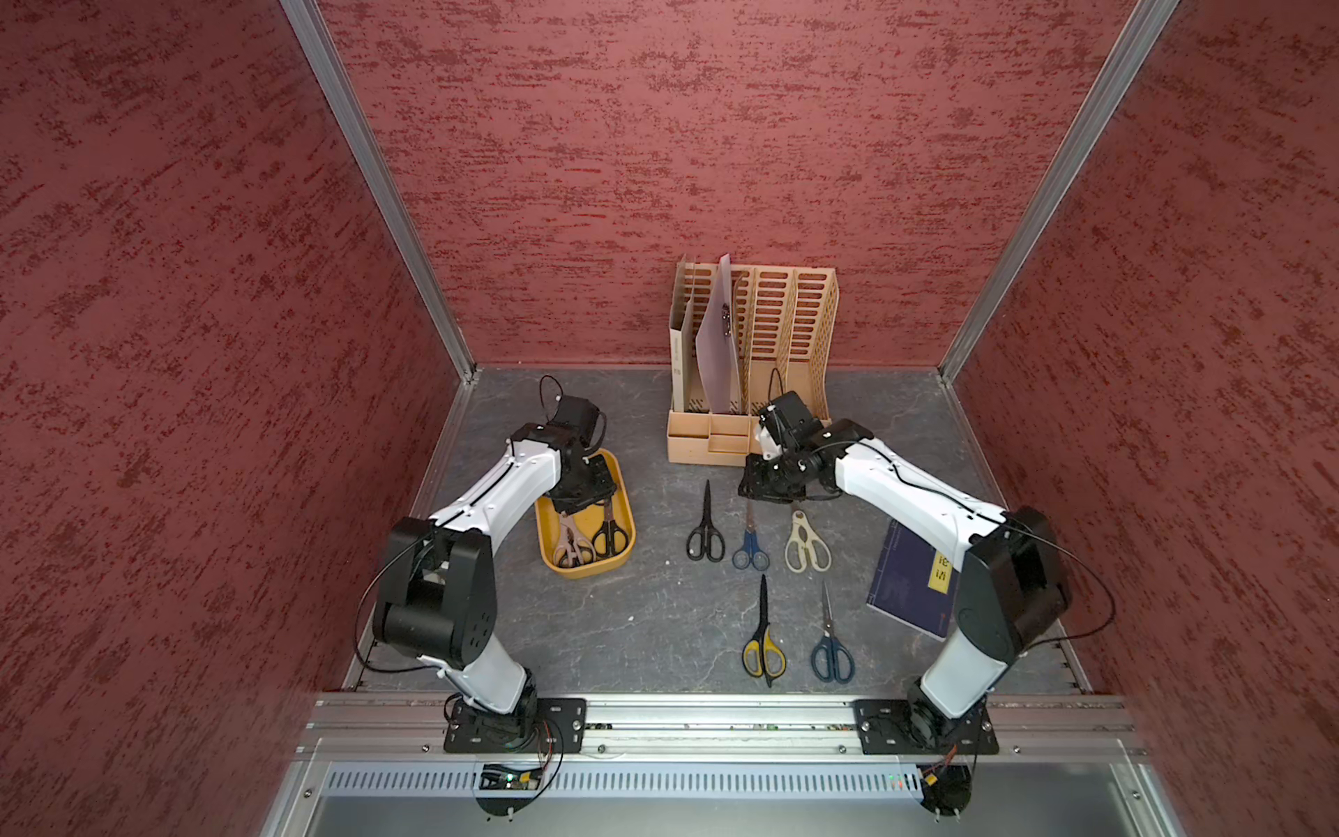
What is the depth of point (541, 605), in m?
0.875
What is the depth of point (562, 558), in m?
0.915
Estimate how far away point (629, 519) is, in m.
0.910
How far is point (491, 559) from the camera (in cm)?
48.0
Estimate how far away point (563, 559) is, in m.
0.915
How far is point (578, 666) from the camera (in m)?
0.813
